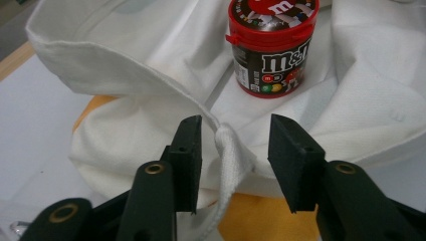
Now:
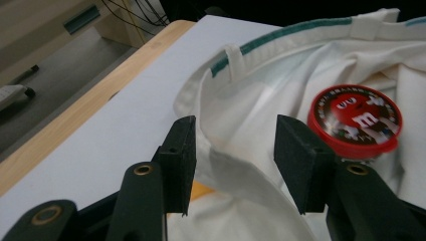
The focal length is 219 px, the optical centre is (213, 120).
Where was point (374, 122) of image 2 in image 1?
[289, 7]
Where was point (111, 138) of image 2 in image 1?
[41, 83]
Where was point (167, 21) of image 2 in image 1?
out of view
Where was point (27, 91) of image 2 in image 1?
out of view
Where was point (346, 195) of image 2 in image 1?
on the gripper
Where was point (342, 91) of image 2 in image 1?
out of view
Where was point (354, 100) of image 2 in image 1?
out of view
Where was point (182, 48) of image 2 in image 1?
out of view
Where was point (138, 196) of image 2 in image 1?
on the gripper
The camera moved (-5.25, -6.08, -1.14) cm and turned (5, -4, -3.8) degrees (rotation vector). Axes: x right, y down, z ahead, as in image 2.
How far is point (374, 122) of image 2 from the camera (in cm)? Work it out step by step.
Same point in image 1: (289, 7)
Lens distortion: small
Without the rotation = (289, 7) rotated by (-5, 4, 3.8) degrees = (310, 33)
Parallax in y = 33 - 122 = -89 px
Pixels from centre = 33 - 120 = -87 px
Depth = (focal length · move down - pixels from centre · move ahead) / parallax = (219 · (-6.08) - (-87) · (-1.14)) / (-89) = (-1331.52 - 99.18) / (-89) = -1430.7 / (-89) = 16.1 cm
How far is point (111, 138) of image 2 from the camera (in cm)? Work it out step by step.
Same point in image 1: (41, 83)
Lens distortion: small
Without the rotation = (41, 83) rotated by (-5, 4, 3.8) degrees = (68, 94)
Parallax in y = 94 - 138 = -44 px
Pixels from centre = 94 - 120 = -26 px
Depth = (focal length · move down - pixels from centre · move ahead) / parallax = (219 · (-6.08) - (-26) · (-1.14)) / (-44) = (-1331.52 - 29.64) / (-44) = -1361.16 / (-44) = 30.9 cm
